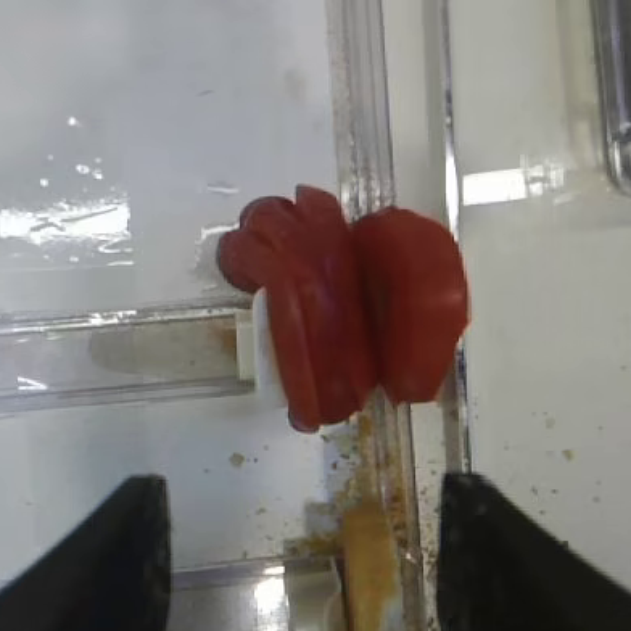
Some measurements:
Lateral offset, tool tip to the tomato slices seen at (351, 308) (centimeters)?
right by 1.7
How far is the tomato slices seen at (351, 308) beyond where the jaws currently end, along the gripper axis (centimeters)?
13.1
